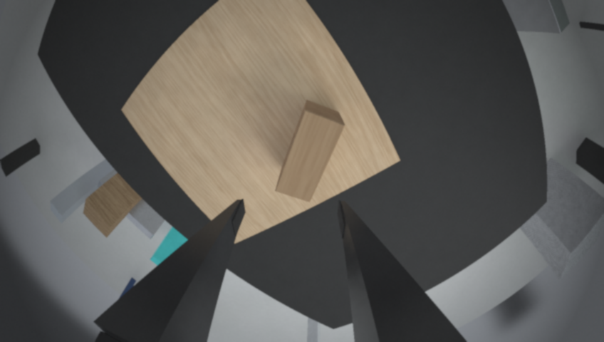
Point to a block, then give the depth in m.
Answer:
[310, 150], 0.224 m

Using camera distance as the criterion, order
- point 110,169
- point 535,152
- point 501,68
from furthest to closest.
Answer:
point 110,169 > point 535,152 > point 501,68

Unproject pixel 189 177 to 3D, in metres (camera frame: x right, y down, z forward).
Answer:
(-0.172, 0.009, 0.317)

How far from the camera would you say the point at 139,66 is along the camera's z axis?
24.1 centimetres

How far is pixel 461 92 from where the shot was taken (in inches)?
9.40

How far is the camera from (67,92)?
25.1 cm

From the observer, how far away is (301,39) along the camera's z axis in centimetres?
22.6

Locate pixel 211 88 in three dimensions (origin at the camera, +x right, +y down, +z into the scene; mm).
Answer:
(-113, -103, 255)

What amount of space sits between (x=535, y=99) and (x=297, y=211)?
456 millimetres

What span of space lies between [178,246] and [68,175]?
1682mm

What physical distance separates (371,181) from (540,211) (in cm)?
194.3

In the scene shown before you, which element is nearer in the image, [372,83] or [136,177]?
[372,83]

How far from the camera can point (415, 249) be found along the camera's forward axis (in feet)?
1.216

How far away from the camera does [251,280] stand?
43.1 centimetres

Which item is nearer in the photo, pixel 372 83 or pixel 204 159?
pixel 372 83

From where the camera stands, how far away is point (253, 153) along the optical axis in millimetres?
294

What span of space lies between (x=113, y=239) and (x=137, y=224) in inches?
51.55

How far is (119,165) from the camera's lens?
319 mm
